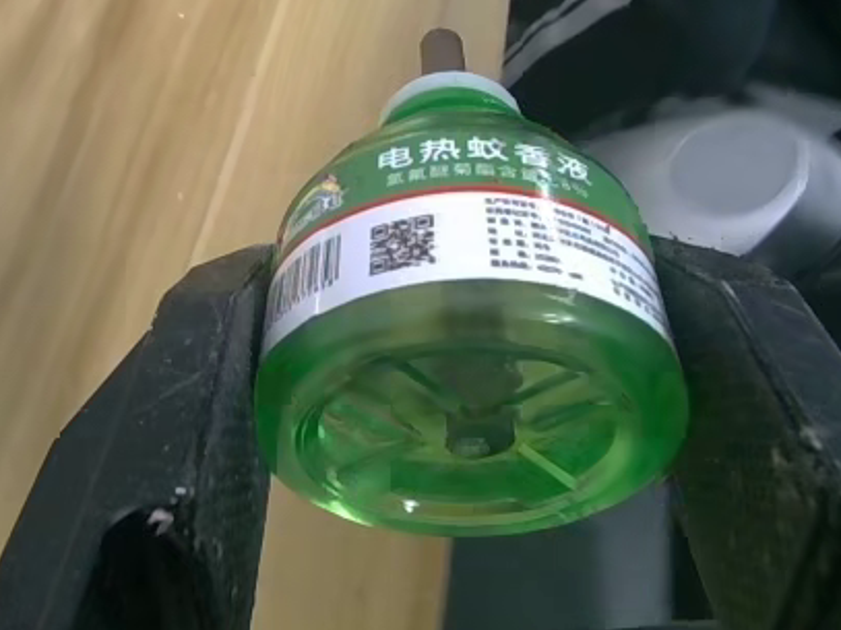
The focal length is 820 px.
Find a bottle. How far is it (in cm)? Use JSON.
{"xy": [470, 372], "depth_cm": 7.2}
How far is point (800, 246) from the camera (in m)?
0.36
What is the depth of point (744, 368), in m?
0.07
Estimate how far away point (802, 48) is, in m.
0.88
